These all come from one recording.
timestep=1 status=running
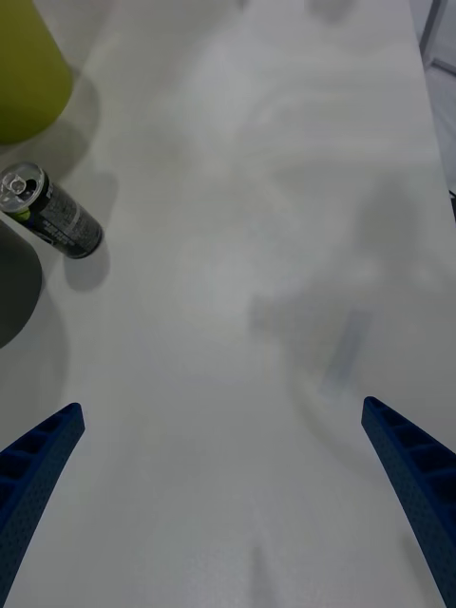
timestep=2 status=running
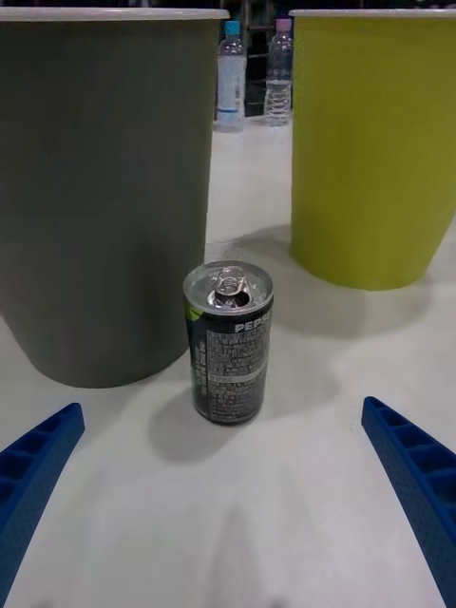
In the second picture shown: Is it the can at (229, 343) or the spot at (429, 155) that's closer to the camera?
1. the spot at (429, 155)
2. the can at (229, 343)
2. the can at (229, 343)
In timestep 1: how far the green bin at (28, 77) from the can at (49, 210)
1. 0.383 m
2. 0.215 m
2. 0.215 m
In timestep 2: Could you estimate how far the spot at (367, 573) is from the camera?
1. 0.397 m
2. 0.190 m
2. 0.190 m
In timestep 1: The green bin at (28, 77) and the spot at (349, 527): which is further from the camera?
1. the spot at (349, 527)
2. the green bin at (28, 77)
2. the green bin at (28, 77)
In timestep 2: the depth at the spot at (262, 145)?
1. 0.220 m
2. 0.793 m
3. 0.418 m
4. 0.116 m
2. 0.793 m
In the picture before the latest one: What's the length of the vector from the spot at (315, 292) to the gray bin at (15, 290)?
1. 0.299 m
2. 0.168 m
1. 0.299 m
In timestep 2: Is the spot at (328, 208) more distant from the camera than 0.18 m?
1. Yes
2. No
1. Yes
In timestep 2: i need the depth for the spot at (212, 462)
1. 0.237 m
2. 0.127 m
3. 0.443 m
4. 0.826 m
1. 0.237 m
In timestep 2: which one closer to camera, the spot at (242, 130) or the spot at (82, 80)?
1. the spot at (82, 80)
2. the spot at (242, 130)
1. the spot at (82, 80)
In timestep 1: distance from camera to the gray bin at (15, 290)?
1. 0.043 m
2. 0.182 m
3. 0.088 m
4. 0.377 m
4. 0.377 m
